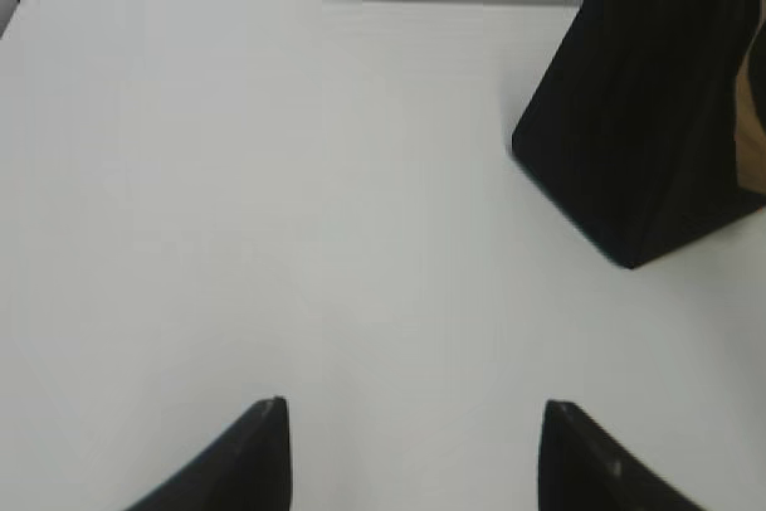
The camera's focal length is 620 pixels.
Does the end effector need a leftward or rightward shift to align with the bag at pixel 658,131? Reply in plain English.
The lateral correction needed for the bag at pixel 658,131 is to the right.
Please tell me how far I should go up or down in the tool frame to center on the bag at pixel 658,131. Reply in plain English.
According to the wrist camera, the bag at pixel 658,131 sits relative to the claw's center line at 2.1 centimeters up.
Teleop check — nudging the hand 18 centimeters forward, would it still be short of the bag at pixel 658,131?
yes
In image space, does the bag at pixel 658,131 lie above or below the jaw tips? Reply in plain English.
In the picture, the bag at pixel 658,131 is above the jaw tips.
